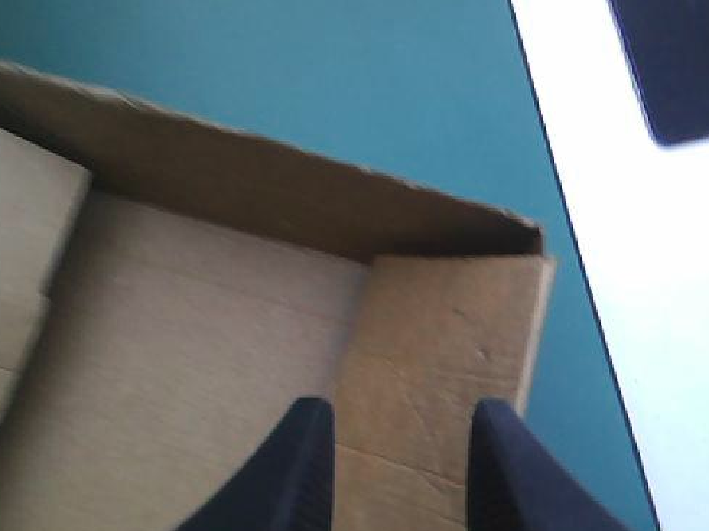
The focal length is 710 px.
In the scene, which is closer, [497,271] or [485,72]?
[497,271]

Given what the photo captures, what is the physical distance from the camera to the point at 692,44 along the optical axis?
0.39 m

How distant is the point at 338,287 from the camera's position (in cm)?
36.7

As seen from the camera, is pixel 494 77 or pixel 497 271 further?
pixel 494 77

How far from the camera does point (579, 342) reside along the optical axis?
0.35 m

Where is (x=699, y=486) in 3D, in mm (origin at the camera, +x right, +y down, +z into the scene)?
(164, 106, 335)

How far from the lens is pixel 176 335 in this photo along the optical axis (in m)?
0.37

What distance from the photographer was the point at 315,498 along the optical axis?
100 mm

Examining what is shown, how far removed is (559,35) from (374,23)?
10.3cm

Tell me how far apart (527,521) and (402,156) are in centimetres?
31.2

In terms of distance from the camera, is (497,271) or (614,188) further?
(614,188)

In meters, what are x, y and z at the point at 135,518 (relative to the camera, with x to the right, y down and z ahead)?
(-0.102, 0.119, 0.343)

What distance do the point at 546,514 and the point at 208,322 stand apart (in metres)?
0.30

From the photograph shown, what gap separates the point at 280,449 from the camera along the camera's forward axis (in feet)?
0.32

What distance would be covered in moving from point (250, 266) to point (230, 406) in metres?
0.07

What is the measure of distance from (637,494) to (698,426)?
44 mm

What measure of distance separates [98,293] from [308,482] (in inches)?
11.99

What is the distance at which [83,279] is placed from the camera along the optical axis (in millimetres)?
373

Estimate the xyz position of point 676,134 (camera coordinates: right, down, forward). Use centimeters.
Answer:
(17.3, -7.0, 37.6)

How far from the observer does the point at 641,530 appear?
33.4 centimetres

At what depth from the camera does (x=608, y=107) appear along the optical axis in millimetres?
382
